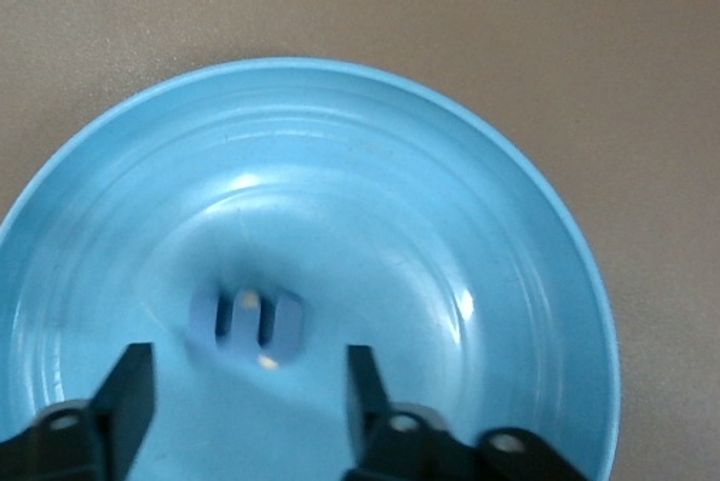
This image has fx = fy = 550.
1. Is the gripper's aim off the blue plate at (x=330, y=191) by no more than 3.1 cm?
no
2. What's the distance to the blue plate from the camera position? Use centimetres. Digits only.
18.2
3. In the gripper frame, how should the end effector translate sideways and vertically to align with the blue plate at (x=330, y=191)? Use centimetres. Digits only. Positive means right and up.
2.6, 5.8
